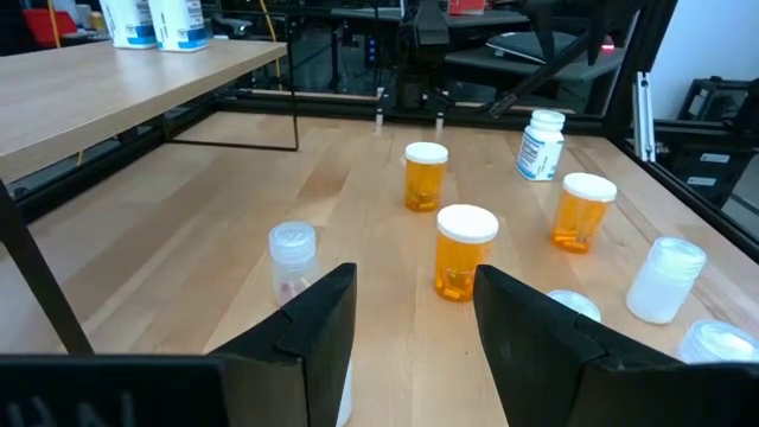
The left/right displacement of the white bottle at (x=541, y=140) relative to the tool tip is 19.0 centimeters to the right.
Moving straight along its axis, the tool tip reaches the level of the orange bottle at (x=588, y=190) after 23.6 centimeters.
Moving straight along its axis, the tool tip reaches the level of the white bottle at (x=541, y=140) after 39.6 centimeters.
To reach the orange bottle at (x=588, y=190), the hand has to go right.
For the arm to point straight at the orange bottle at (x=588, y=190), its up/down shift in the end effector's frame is 3.9 centimeters down.
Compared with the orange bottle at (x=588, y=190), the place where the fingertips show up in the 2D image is lower.
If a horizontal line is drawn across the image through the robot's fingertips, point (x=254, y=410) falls below it.
